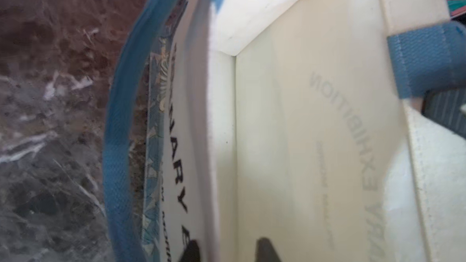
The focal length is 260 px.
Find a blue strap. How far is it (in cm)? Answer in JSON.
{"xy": [428, 52], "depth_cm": 14.7}
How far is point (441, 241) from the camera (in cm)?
14.2
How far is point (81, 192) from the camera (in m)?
0.252
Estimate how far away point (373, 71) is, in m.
0.171
